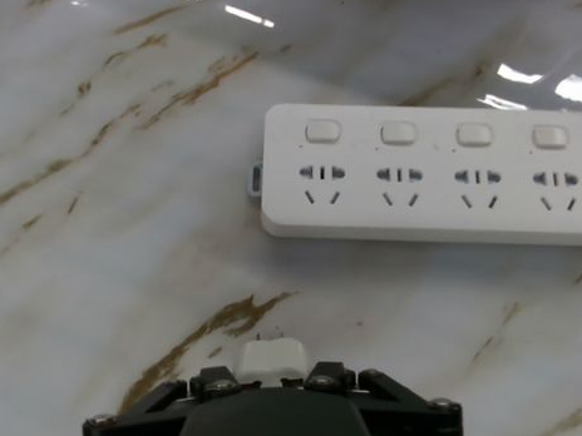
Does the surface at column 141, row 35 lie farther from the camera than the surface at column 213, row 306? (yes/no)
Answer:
yes
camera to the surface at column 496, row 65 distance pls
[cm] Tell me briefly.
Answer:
Somewhere near 36.9 centimetres.
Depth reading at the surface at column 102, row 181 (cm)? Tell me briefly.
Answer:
33.2 centimetres or so.
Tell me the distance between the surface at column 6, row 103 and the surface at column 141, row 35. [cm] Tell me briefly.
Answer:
Somewhere around 9.3 centimetres.
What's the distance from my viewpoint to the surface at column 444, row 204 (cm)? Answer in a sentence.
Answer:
I'd estimate 30.5 centimetres.
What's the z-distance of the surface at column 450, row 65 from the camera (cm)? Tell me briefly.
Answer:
Maybe 36.7 centimetres.
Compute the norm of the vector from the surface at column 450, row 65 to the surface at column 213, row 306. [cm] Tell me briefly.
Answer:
Estimated: 21.3 centimetres.
